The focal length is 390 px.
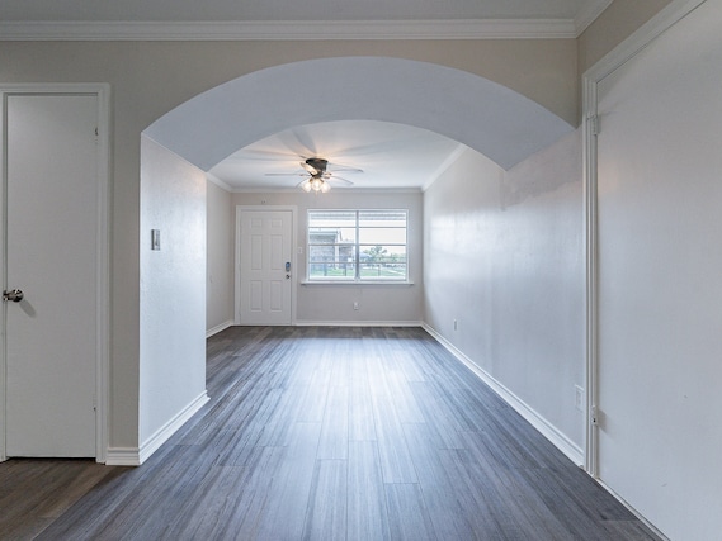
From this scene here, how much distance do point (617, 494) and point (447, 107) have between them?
2.31 meters

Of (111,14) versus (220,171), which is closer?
(111,14)

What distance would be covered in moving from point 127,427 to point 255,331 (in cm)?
420

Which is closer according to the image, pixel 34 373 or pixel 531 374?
pixel 34 373

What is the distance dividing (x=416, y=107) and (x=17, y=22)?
2.33 meters

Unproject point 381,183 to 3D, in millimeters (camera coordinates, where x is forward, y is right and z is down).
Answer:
(6344, 323, -1406)

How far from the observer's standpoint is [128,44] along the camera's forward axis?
219cm

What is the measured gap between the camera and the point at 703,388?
140cm

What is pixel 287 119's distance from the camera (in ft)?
9.07

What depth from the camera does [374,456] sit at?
2201 millimetres

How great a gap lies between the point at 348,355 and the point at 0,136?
11.7 ft

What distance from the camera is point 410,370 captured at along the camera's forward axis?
13.2ft

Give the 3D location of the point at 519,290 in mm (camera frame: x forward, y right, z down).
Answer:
(2942, 1171, 150)

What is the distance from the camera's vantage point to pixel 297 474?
201 cm

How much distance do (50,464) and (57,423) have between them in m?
0.21

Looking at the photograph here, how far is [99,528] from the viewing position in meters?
1.59

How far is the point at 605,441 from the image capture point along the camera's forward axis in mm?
1951

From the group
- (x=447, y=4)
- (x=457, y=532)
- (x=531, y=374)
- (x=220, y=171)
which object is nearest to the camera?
(x=457, y=532)

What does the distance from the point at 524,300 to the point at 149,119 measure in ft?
8.76

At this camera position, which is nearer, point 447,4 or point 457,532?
point 457,532

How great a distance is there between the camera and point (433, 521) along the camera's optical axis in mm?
1657

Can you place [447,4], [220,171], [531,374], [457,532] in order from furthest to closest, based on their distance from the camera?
1. [220,171]
2. [531,374]
3. [447,4]
4. [457,532]

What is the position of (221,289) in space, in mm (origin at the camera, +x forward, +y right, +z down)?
(6460, -2304, 314)
